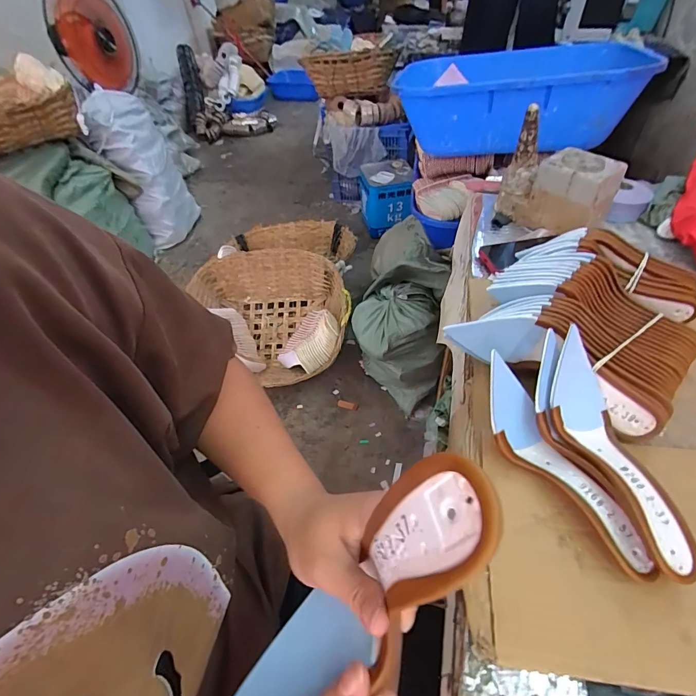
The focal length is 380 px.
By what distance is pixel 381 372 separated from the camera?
4.279ft

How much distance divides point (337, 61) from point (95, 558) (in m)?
2.459

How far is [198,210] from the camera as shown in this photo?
2.583 metres

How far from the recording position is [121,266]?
0.264 m

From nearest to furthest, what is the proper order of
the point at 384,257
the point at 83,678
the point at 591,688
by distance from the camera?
the point at 83,678 → the point at 591,688 → the point at 384,257

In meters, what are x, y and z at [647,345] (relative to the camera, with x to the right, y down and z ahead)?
(0.354, -0.002, 0.427)

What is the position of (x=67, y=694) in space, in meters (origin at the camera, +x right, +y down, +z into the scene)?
(-0.133, 0.165, 0.180)

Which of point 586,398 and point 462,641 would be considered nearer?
point 462,641

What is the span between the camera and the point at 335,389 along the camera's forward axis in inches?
56.33

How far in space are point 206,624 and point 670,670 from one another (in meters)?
0.343

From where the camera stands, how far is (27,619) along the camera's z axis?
0.540 ft

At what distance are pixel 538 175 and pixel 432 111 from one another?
383 millimetres

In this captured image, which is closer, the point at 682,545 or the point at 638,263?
the point at 682,545

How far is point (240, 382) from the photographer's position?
375mm

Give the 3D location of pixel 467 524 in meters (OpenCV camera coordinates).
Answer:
(0.045, 0.067, 0.137)

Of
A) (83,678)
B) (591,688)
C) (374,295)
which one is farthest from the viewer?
(374,295)

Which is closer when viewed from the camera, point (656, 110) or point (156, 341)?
point (156, 341)

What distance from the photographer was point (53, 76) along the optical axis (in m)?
1.701

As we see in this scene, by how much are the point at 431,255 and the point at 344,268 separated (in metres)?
0.584

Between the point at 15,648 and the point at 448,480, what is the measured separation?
196mm

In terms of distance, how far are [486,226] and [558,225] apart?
12.8 cm

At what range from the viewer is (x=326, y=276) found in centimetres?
156.6

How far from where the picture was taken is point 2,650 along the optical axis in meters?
0.159
